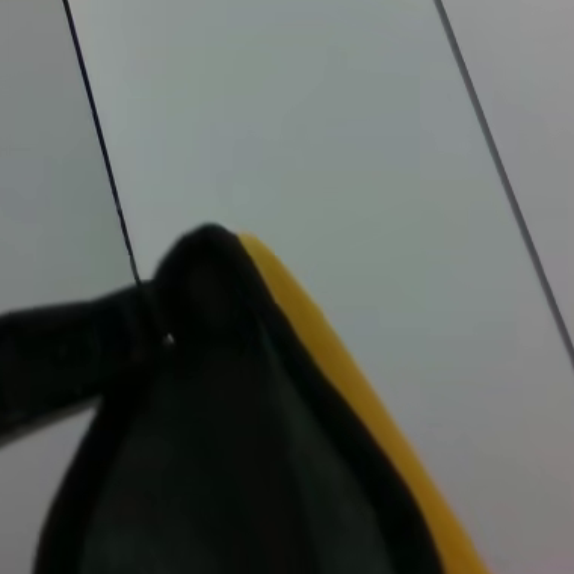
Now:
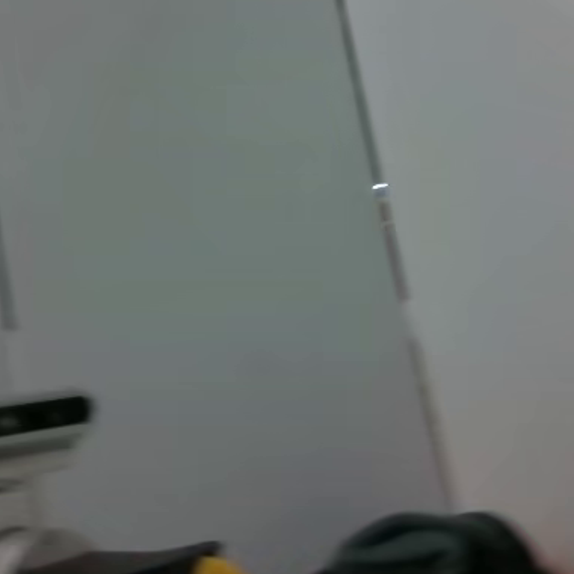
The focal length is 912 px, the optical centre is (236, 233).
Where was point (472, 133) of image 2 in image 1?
[211, 120]
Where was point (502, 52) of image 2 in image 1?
[241, 21]
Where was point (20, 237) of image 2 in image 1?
out of view
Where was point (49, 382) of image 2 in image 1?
out of view
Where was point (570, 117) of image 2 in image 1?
[322, 70]
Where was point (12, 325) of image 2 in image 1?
out of view
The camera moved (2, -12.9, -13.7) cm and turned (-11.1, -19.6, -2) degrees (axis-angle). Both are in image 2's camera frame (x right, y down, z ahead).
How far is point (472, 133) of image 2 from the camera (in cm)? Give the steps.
Same point in image 1: (211, 120)
Lens distortion: small
With the camera's turn undone = (211, 120) rotated by (11.1, 19.6, 2) degrees = (548, -74)
Parallax in y = -74 − 133 = -207 px
Pixels from centre = -74 − 233 = -307 px
Depth = (focal length × move down − pixels from centre × move ahead) ÷ parallax = (912 × (-12.9) − (-307) × (-13.7)) ÷ (-207) = (-11764.8 − 4205.9) ÷ (-207) = -15970.7 ÷ (-207) = 77.2 cm
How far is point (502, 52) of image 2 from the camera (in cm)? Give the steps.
Same point in image 1: (241, 21)
Lens distortion: small
With the camera's turn undone = (241, 21) rotated by (11.1, 19.6, 2) degrees = (592, -194)
Parallax in y = -194 − 52 = -246 px
Pixels from centre = -194 − 233 = -427 px
Depth = (focal length × move down − pixels from centre × move ahead) ÷ parallax = (912 × (-12.9) − (-427) × (-13.7)) ÷ (-246) = (-11764.8 − 5849.9) ÷ (-246) = -17614.7 ÷ (-246) = 71.6 cm
